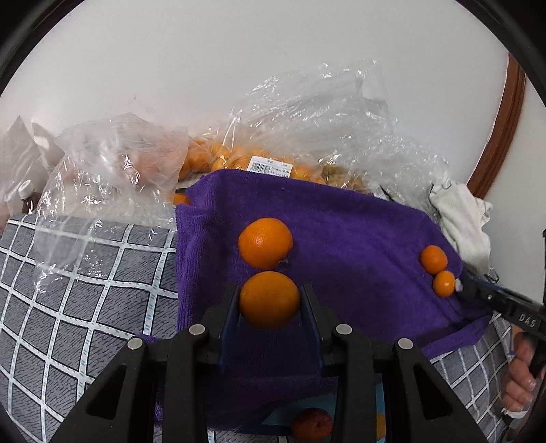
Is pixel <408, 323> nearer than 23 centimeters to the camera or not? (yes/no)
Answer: Yes
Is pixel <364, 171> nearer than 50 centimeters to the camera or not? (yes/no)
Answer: Yes
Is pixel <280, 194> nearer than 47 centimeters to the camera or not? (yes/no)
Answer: Yes
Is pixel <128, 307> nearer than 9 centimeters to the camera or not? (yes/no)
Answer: No
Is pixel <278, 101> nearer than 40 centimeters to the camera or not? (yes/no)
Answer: Yes
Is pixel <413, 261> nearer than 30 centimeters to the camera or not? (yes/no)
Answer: Yes
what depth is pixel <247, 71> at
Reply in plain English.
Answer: It's 24.6 centimeters away.
